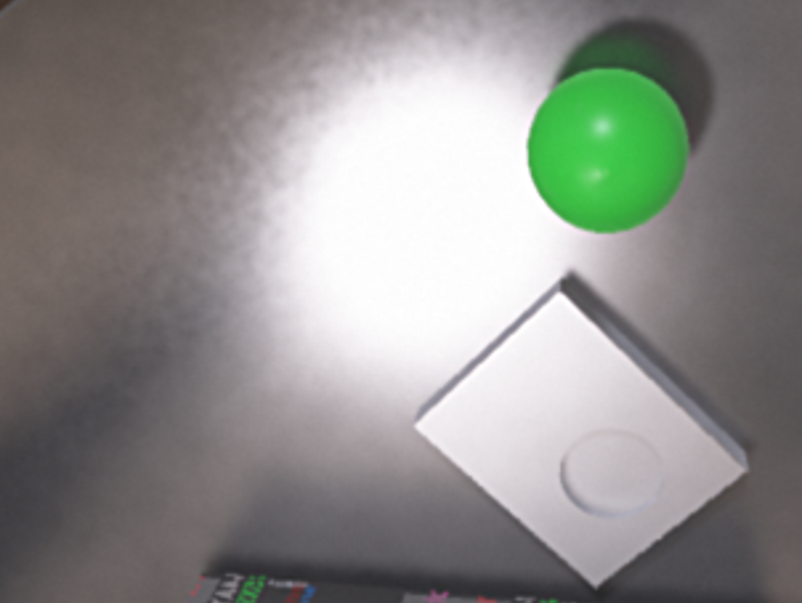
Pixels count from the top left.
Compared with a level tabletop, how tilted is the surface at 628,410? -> 0°.
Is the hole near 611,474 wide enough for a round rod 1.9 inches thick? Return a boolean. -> False
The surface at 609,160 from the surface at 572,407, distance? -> 3.5 inches.
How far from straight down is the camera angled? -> 24°.
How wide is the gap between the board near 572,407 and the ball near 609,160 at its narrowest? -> 1.0 inches.
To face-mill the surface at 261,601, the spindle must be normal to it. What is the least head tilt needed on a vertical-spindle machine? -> 90°.
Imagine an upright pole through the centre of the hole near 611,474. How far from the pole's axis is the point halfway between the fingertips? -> 2.4 inches.
